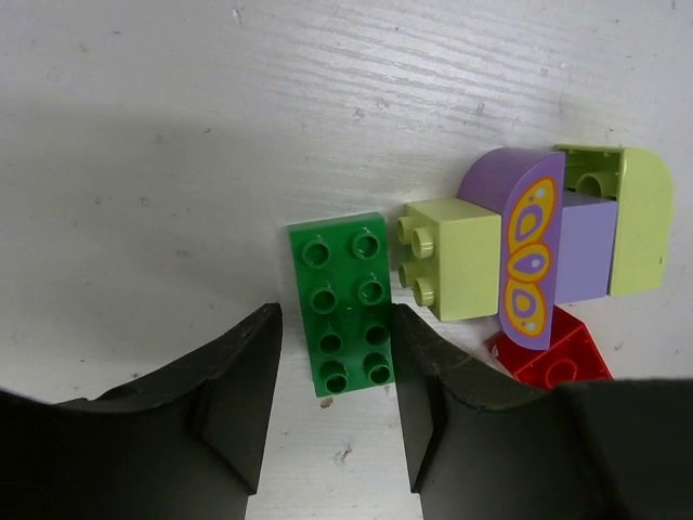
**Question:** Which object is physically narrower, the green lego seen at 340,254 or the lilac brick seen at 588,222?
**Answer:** lilac brick

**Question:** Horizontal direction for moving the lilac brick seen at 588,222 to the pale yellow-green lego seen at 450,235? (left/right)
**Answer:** left

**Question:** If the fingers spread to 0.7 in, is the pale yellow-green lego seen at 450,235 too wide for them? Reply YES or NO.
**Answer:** YES

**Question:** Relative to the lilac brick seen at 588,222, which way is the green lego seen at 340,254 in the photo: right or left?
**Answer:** left

